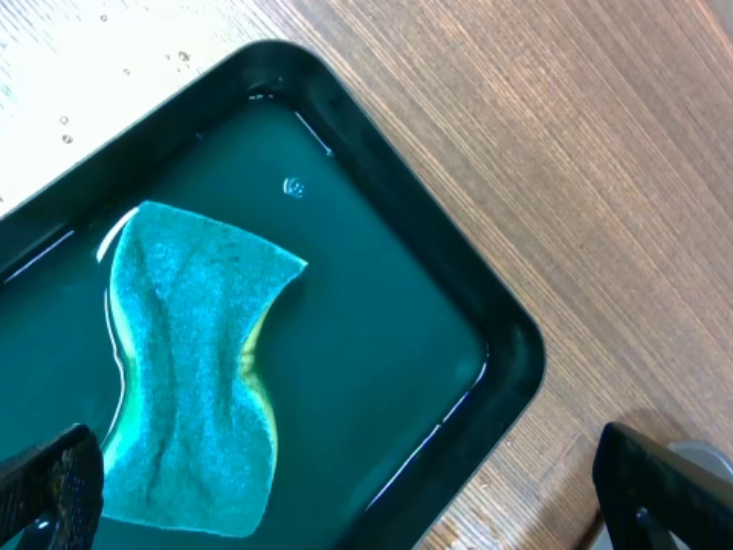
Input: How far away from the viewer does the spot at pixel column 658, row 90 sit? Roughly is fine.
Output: 32 cm
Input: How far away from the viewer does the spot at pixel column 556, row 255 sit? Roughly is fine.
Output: 28 cm
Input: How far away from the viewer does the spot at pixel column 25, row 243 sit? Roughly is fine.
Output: 17 cm
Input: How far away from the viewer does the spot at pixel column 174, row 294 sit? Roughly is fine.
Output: 18 cm
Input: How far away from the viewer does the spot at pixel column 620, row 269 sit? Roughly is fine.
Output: 29 cm
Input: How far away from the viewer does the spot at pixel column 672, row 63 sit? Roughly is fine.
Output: 33 cm
